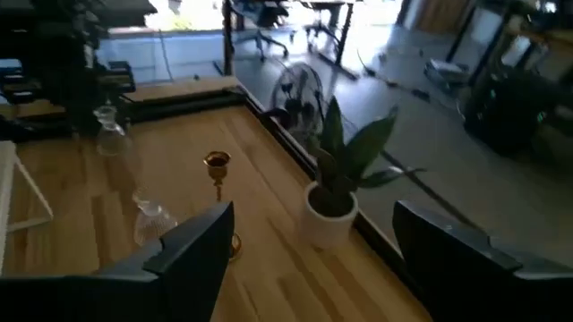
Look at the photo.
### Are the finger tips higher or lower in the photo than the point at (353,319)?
Higher.

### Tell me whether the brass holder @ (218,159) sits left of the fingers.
Yes.

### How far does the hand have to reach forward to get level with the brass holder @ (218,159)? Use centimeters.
~24.9 cm.

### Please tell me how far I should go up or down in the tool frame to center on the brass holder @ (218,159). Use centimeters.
Down 7.1 cm.

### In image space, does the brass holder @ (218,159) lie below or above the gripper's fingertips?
Above.

